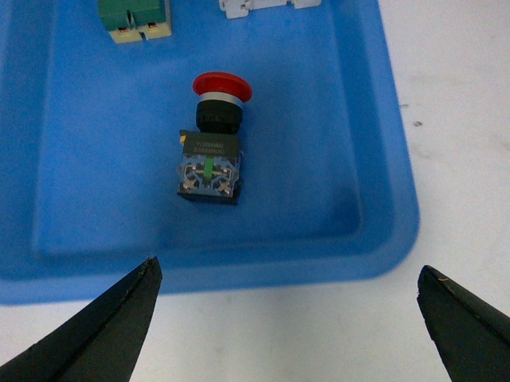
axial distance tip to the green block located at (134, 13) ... 16 centimetres
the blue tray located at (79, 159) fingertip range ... 18 centimetres
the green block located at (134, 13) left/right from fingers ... 9 centimetres left
